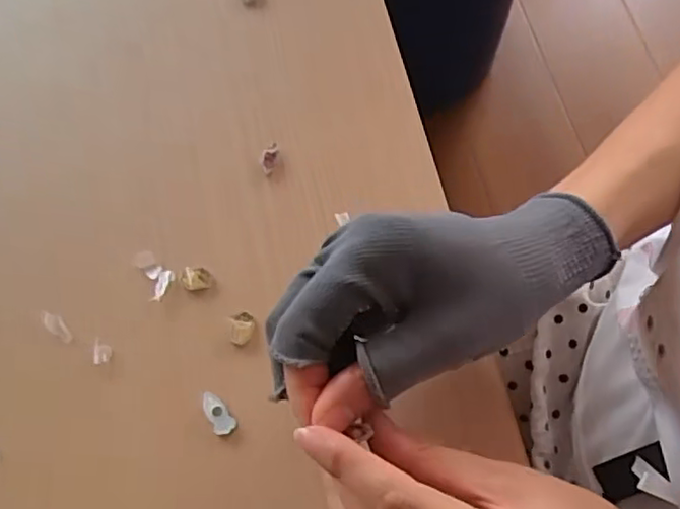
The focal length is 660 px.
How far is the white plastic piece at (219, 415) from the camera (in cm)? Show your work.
Edge pixels: (203, 394), (232, 435)
Actual size ≈ 2.4 cm
Size in pixels = √((232 - 203)² + (435 - 394)²) = 50 px
Depth = focal length × actual size / size in pixels = 660 × 2.4 / 50 = 31.7 cm
